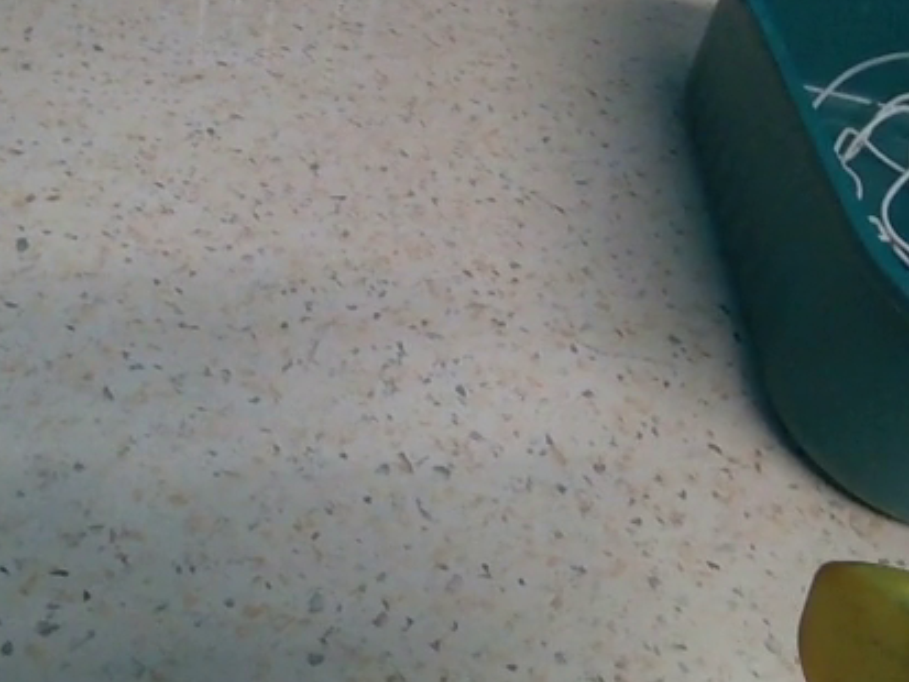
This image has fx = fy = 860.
[request] Test item: indicate whether the teal tray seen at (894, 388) is located left or right of the gripper. Return JSON.
[reply] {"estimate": "right"}
[request] How much farther forward along the approach axis is the teal tray than the fingertips, in millimeters? Return JSON.
[reply] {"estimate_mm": 96}
